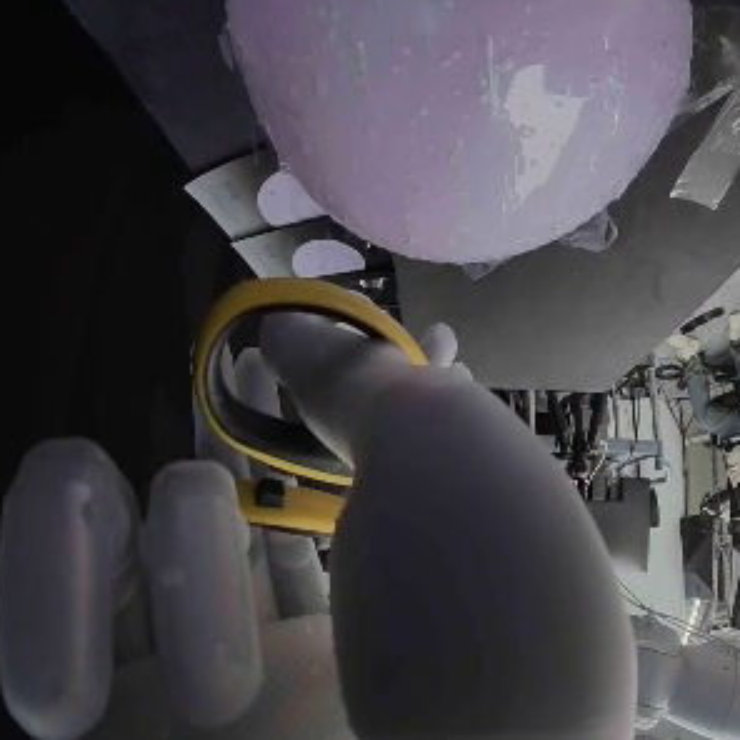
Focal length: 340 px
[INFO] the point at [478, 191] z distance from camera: 94 mm
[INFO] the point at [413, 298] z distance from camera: 432 mm
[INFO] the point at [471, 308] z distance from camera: 437 mm
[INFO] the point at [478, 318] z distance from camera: 453 mm
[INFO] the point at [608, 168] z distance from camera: 86 mm
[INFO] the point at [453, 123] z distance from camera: 81 mm
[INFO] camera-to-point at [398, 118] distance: 83 mm
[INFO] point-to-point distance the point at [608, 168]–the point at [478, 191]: 43 mm
